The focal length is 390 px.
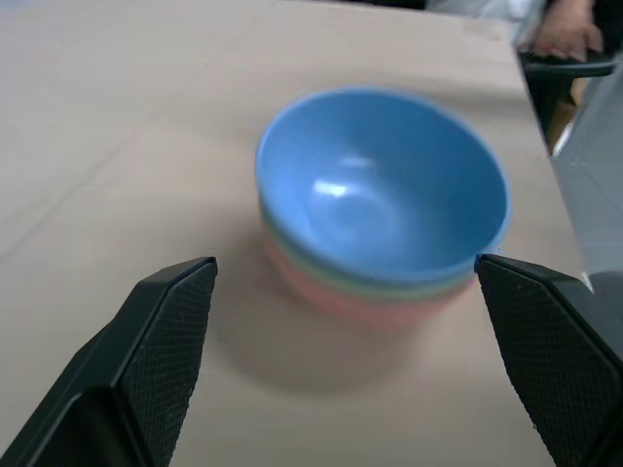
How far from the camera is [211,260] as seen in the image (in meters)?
0.102

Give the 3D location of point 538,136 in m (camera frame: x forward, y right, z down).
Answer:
(0.384, 0.229, -0.100)

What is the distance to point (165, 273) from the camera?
0.087 m

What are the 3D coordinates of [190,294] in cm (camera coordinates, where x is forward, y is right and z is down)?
(8.4, -2.7, 1.3)

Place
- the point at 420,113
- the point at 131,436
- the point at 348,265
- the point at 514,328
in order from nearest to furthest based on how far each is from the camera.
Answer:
the point at 131,436
the point at 514,328
the point at 348,265
the point at 420,113

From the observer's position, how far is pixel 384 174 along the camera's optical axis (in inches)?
10.52

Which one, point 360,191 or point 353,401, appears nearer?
point 353,401

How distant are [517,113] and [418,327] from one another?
1.034 ft

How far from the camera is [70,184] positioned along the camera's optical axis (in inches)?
12.29

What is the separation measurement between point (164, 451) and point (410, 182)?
0.227 m

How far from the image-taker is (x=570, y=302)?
0.069m

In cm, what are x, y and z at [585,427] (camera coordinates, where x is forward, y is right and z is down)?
(6.4, 4.6, 3.2)

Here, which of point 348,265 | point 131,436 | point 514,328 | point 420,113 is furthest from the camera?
point 420,113

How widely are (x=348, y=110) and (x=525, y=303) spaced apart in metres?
0.199

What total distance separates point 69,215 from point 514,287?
0.308 m

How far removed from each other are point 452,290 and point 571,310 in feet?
0.434

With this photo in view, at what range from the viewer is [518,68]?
1.680 ft

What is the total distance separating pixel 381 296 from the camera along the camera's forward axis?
18.5 centimetres

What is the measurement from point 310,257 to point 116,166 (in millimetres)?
233

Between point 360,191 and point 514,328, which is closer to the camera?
point 514,328

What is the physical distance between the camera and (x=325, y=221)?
253 mm

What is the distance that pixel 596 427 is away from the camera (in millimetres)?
62

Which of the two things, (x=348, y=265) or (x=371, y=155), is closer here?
(x=348, y=265)
